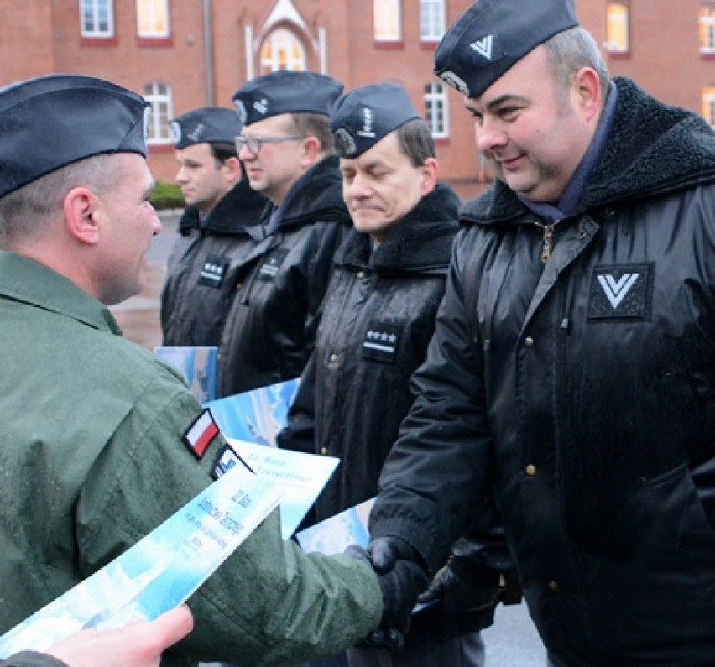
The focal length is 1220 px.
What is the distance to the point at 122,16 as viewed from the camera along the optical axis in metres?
39.2

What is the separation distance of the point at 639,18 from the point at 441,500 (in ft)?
157

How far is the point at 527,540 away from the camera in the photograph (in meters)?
3.00

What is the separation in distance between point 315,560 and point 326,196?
116 inches

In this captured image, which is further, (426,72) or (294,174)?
(426,72)

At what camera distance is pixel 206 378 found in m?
5.54

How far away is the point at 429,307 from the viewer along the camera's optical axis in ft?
13.2

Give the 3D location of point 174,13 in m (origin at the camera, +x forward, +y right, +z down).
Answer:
(39.41, -5.90, -10.33)

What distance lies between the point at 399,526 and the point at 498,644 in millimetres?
2637

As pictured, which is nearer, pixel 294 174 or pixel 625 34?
pixel 294 174

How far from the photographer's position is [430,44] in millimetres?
42875

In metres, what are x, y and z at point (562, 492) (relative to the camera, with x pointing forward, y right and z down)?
(2.90, 0.49, 0.38)

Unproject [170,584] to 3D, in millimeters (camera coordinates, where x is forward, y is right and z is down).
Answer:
(1970, -302, 405)

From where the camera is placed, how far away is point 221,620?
2.20 metres

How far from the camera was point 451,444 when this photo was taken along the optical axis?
3.22 meters

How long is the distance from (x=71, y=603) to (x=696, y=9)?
5039 cm

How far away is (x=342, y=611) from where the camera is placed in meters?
2.54

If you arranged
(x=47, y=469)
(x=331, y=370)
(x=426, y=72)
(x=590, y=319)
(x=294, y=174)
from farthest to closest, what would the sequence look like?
1. (x=426, y=72)
2. (x=294, y=174)
3. (x=331, y=370)
4. (x=590, y=319)
5. (x=47, y=469)

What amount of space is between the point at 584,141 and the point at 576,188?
0.12 metres

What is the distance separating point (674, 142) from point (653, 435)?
69 centimetres

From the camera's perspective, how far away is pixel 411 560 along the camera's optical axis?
3.12 meters

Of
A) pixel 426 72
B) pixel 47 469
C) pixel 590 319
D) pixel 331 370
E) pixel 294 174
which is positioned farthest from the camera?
pixel 426 72

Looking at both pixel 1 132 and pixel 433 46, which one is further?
pixel 433 46
